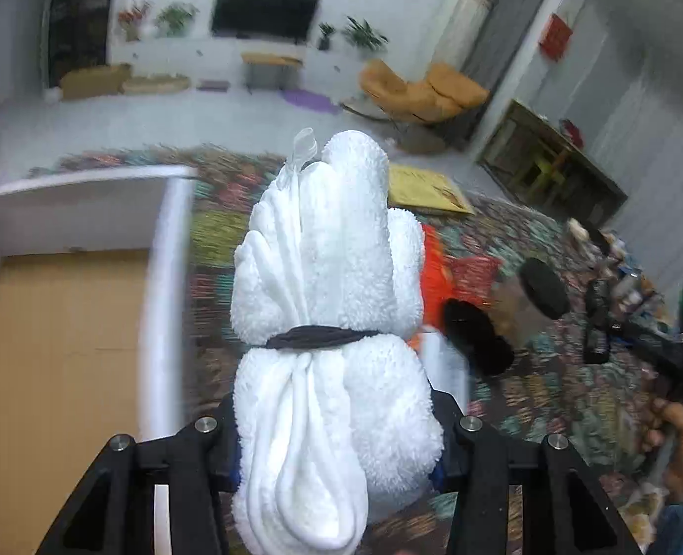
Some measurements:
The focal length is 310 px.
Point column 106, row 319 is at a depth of 9 inches.
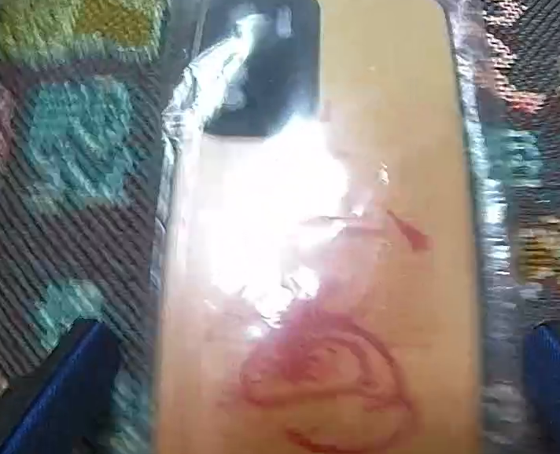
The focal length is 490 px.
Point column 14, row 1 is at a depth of 6 inches.
